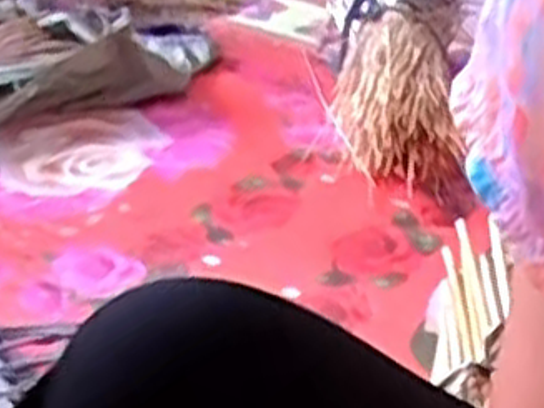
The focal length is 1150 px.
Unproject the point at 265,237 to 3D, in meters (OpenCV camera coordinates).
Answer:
(-0.008, 0.041, 1.431)

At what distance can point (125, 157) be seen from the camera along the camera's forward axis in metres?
1.573

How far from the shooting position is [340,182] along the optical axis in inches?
61.15

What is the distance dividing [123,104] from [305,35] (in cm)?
56.2

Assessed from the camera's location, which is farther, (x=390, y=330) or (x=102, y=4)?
(x=102, y=4)

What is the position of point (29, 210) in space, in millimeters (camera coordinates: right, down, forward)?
(-295, 8, 1414)

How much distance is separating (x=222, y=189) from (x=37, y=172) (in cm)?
23.7

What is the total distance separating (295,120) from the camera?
1.778 m

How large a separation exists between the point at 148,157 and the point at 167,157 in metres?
0.026

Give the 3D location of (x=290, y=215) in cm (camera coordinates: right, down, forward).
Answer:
(2.4, 1.5, 148.7)

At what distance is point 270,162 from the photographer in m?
1.604

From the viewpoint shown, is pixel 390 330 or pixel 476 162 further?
pixel 390 330

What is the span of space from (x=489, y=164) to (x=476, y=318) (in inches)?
32.28

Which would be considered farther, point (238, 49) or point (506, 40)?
point (238, 49)

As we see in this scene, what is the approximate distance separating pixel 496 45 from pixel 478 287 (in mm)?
873

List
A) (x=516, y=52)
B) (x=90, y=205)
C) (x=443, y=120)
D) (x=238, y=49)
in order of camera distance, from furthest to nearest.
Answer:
(x=238, y=49) > (x=443, y=120) > (x=90, y=205) > (x=516, y=52)

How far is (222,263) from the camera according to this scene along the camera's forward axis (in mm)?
1360

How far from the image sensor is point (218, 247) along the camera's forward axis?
1407 mm

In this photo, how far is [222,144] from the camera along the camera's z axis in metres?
1.652

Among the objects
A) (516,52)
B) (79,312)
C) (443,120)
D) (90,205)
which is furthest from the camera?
(443,120)

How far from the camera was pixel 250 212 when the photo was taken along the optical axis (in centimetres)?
147.5

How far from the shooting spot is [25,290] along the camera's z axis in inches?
48.28

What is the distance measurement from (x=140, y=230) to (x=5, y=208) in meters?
0.164
